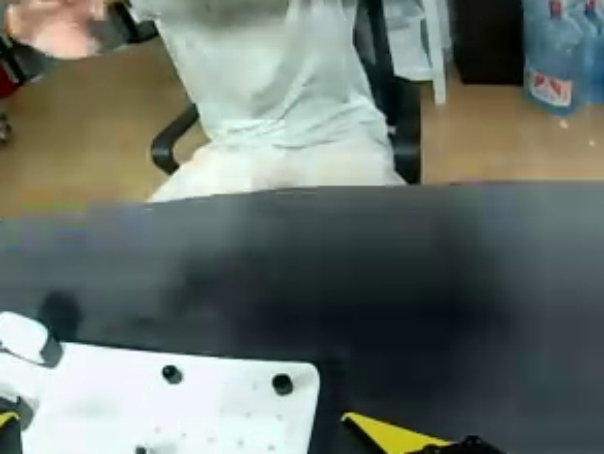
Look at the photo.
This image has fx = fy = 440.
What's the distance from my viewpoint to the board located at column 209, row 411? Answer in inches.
10.4 in
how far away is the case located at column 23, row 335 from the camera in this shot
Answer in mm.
301 mm
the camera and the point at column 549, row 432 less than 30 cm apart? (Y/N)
Y
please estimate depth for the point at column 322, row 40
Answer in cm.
66.3 cm
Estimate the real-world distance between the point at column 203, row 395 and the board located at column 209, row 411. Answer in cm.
1.4 cm
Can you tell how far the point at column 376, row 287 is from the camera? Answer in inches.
12.6 in
